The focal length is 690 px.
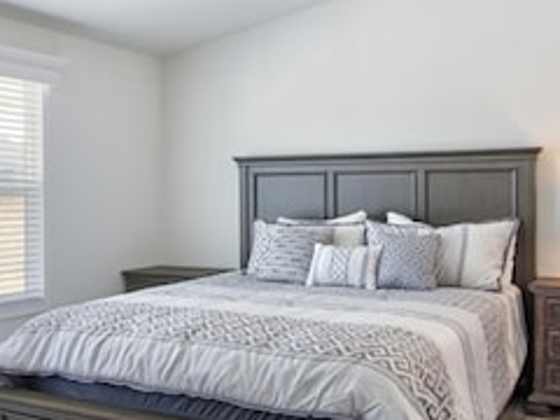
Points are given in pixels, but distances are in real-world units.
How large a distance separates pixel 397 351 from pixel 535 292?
5.64 ft

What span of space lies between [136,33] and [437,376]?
354cm

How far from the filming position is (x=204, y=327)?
2.83 meters

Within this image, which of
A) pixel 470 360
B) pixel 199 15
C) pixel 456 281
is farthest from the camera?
pixel 199 15

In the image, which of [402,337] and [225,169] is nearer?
[402,337]

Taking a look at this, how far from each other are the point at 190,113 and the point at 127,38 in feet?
2.61

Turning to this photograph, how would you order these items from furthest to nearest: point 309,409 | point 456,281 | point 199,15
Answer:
point 199,15 → point 456,281 → point 309,409

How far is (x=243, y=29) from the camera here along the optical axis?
17.5 ft

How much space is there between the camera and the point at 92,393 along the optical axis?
2.95m

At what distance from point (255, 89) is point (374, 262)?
1978 millimetres

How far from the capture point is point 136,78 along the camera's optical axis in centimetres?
544

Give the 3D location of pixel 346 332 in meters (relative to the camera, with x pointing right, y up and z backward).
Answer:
(0.26, -0.47, -2.68)

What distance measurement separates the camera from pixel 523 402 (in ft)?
13.6

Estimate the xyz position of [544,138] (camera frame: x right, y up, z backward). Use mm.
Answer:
(1663, 448, -4290)

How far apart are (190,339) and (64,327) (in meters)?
0.67

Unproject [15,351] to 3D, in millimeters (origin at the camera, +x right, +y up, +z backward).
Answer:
(-1171, -624, -3104)

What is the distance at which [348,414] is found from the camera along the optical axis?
2.33 metres

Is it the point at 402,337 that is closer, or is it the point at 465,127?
the point at 402,337

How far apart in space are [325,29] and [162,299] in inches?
99.5

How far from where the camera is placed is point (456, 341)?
2853 mm

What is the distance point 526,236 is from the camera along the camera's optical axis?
424cm

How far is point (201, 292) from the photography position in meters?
3.73

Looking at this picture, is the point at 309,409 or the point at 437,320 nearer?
the point at 309,409
